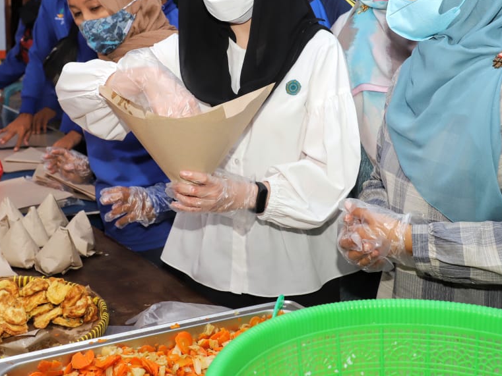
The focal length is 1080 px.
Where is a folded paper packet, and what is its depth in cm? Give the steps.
Position in the image: (189, 131)
Endpoints: (134, 133), (246, 126)
Size in the image = √((246 − 134)² + (133 − 126)²) = 112 px
Physical size ≈ 18.7 cm
Distance from the camera = focal length × physical size / size in the image = 1080 × 18.7 / 112 = 180.3 cm
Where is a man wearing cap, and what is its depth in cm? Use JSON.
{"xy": [52, 35], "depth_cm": 334.3}
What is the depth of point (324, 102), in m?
1.901
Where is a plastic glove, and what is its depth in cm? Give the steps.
Position in the image: (152, 86)
Endpoints: (118, 64), (197, 114)
Size in the image = √((197 − 118)² + (114 − 64)²) = 93 px
Physical size ≈ 17.2 cm
Distance from the camera = focal length × physical size / size in the image = 1080 × 17.2 / 93 = 199.7 cm
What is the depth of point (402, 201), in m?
1.813
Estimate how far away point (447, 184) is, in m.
1.737
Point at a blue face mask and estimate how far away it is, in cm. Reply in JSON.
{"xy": [426, 10], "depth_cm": 175.9}
